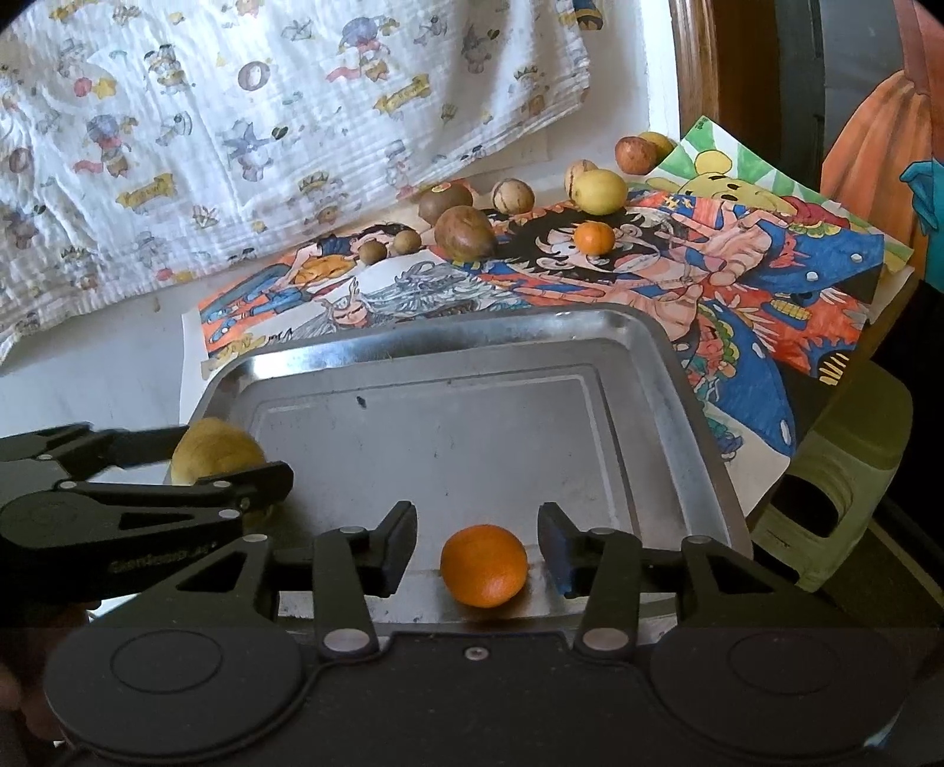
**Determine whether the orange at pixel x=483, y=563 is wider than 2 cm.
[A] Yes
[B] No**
A

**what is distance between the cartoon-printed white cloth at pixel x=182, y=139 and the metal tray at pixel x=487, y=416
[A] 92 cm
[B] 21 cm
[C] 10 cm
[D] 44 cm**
D

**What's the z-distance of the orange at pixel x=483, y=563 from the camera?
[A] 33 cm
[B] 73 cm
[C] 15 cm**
C

